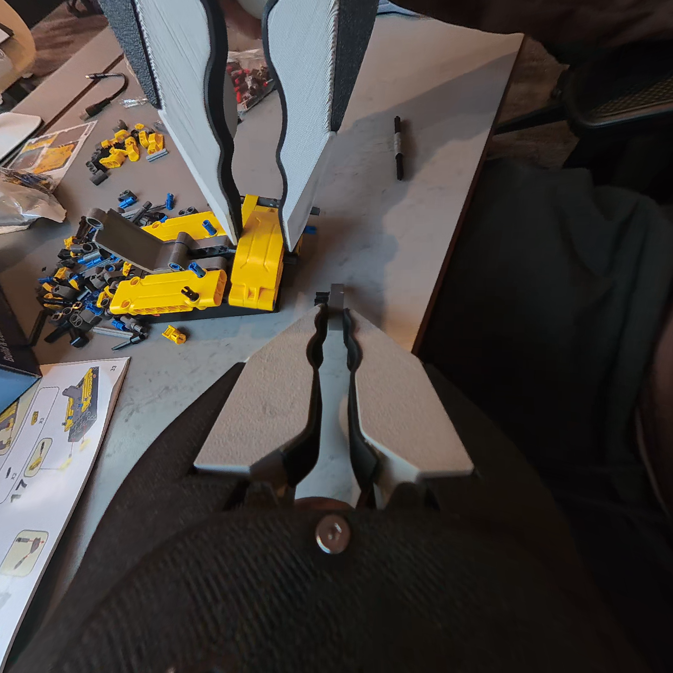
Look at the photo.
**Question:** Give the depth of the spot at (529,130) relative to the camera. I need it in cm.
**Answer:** 108.5 centimetres

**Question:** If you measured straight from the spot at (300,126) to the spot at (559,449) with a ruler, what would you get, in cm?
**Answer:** 23.3 centimetres

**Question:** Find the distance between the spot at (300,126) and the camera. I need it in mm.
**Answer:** 117 millimetres

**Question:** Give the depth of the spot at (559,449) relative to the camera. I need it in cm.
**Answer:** 18.0 centimetres

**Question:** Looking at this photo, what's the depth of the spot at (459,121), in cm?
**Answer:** 21.5 centimetres

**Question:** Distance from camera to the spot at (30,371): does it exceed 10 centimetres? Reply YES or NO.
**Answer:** YES

